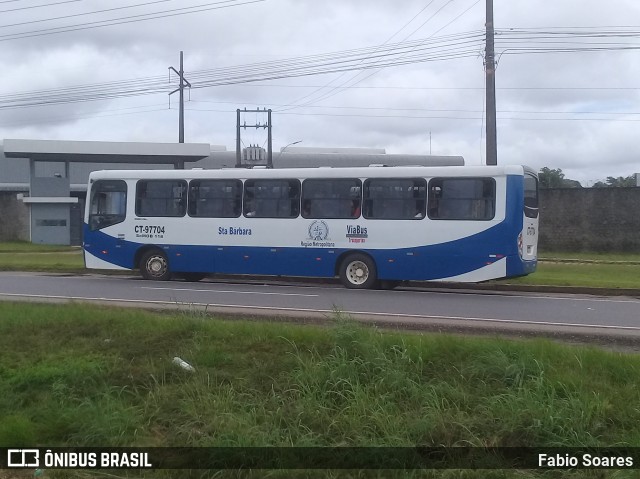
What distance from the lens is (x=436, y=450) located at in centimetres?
686

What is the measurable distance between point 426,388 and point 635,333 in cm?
516

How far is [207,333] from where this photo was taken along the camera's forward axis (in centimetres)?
934

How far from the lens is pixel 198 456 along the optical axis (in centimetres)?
679

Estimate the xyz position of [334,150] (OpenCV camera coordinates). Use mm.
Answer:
(1204, -7389, 68312)

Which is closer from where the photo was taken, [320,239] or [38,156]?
[320,239]

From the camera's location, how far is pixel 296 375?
785cm

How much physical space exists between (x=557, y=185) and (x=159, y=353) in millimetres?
66844

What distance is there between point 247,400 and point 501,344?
271 centimetres

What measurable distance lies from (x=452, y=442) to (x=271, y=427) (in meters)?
1.54

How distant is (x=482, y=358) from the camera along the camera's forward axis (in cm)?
807

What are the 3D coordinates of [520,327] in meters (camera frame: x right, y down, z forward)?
(2.86, 1.25, 11.73)

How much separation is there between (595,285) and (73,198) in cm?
3066

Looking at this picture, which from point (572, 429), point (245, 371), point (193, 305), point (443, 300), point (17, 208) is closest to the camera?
point (572, 429)

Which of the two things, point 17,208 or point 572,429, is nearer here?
point 572,429

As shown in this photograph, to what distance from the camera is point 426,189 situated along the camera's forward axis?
1877 cm

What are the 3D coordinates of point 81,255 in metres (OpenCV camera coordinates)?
(-9.76, 0.65, 33.66)

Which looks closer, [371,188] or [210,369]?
[210,369]

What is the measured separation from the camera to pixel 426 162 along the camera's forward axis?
58.3 m

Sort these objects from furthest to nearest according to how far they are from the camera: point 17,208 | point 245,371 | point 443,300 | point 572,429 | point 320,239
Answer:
1. point 17,208
2. point 320,239
3. point 443,300
4. point 245,371
5. point 572,429

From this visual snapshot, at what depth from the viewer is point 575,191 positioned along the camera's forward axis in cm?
4034

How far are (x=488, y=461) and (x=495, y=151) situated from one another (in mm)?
18031

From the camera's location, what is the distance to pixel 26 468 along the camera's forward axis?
6.68 metres
